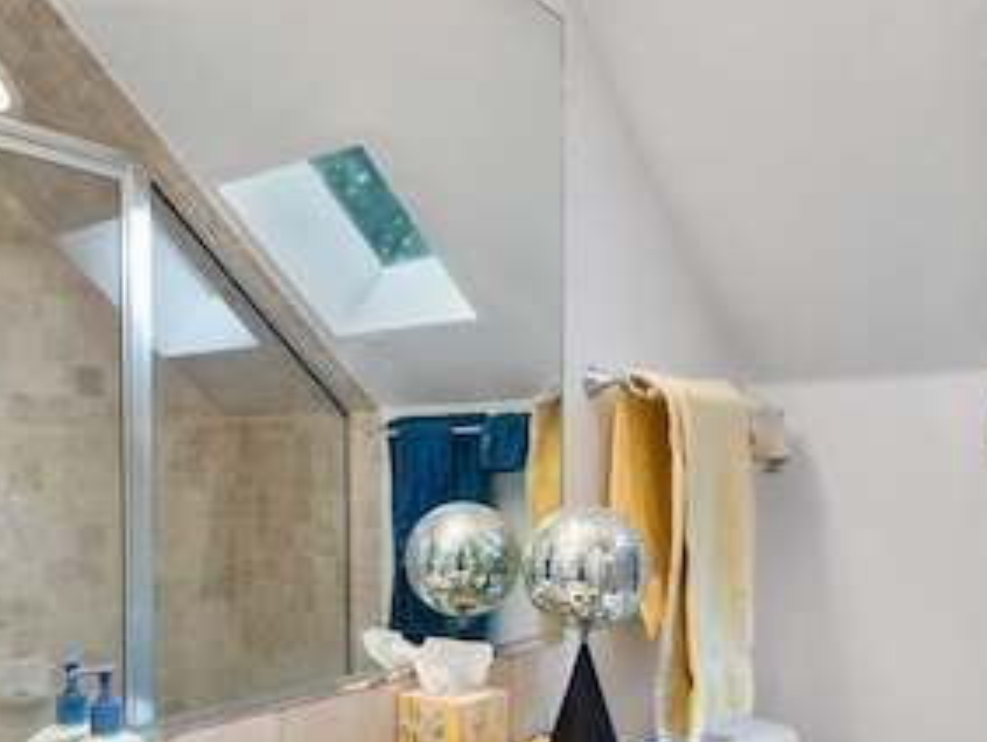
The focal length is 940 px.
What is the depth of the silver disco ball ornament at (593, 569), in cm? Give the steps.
Edges: (586, 506), (586, 632)
Physical span ≈ 18.3 cm
Span in the image = 632 − 506 = 126 px
Depth = focal length × physical span ÷ span in the image = 940 × 18.3 ÷ 126 = 136.5 cm
